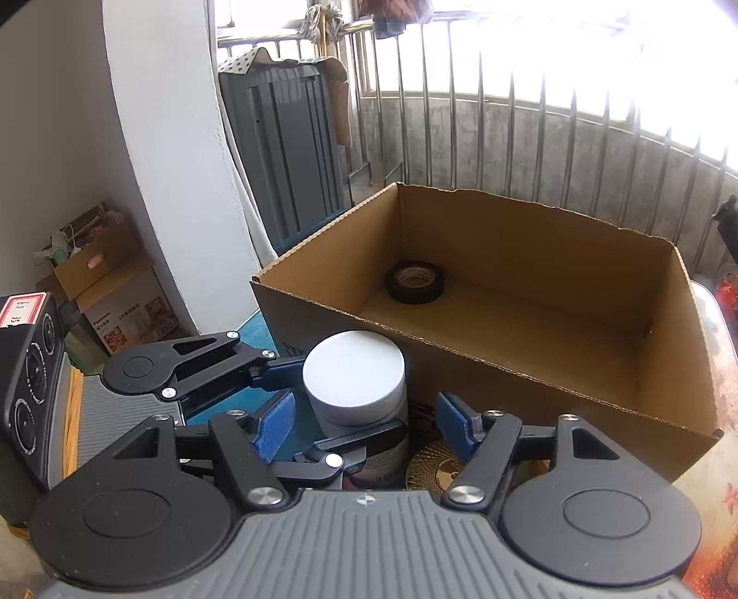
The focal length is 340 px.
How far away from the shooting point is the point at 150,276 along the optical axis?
90.2 centimetres

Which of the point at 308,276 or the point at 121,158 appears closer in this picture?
the point at 308,276

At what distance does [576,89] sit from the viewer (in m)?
0.99

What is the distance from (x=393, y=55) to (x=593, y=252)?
172.8 centimetres

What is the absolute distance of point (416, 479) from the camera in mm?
180

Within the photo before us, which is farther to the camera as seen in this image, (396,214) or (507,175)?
(507,175)

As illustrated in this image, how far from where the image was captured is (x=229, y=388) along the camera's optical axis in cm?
17.7

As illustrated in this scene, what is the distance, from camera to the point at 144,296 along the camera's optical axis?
93.4cm

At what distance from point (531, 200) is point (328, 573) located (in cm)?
176.6

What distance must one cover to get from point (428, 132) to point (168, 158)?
4.423ft

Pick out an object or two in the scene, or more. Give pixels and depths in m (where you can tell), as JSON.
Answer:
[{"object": "black tape roll", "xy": [415, 282], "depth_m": 0.381}, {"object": "gold ridged disc", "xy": [436, 466], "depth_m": 0.185}, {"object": "cardboard box", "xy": [507, 363]}, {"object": "white-capped jar", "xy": [355, 382], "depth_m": 0.139}]

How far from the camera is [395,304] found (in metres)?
0.37

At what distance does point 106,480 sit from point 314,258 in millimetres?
248

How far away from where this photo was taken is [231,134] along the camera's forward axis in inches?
33.87

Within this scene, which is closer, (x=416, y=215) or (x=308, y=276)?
(x=308, y=276)

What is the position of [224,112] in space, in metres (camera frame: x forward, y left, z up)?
(0.802, 0.411, 0.596)

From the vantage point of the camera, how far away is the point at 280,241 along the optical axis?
3.862 feet

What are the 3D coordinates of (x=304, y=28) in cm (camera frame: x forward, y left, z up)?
(132.8, 33.1, 155.2)
